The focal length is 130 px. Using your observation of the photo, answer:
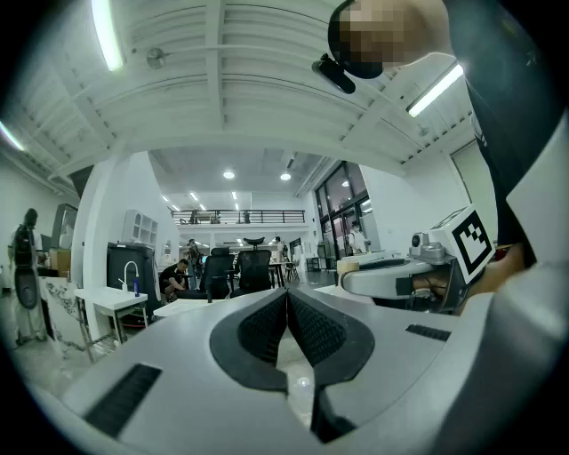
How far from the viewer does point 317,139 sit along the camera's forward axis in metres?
1.781

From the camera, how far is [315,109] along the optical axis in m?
1.406

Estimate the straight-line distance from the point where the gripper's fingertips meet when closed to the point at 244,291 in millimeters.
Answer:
1930

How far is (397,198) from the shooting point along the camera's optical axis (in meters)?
2.812

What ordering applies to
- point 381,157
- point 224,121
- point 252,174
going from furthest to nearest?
point 252,174 > point 381,157 > point 224,121

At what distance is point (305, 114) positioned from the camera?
147.4 centimetres

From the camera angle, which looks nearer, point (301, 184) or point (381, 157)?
point (381, 157)

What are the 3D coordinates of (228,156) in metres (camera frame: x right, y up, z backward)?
(-2.725, 3.289, -5.705)

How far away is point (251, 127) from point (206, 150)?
525.9 centimetres

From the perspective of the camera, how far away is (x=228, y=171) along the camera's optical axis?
6551mm

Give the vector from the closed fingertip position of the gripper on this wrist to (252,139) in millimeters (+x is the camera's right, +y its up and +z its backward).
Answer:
(-447, 1193, -1465)

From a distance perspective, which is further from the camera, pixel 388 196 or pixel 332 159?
pixel 332 159

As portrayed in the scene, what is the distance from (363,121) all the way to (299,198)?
7183 millimetres

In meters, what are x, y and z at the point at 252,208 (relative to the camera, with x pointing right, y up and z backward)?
(-1.941, 1.033, -7.909)

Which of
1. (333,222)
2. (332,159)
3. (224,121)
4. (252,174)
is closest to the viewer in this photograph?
(224,121)

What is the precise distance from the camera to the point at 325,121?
5.175 feet

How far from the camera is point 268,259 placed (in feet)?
6.825

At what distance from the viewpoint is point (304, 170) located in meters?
6.886

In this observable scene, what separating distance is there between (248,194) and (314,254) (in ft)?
18.876

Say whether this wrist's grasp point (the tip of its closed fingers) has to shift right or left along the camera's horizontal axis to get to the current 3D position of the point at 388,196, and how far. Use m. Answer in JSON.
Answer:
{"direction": "right", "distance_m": 2.797}

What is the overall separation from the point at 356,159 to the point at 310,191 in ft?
18.247

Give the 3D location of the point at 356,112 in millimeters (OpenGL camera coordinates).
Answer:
(984, 1572, -1393)

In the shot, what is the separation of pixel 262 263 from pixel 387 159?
10.731ft

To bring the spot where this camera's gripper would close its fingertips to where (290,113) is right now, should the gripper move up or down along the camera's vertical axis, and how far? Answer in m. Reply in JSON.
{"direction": "up", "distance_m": 1.532}

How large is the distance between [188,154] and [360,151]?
6.928m

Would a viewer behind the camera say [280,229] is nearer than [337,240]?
No

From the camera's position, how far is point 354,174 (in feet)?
15.385
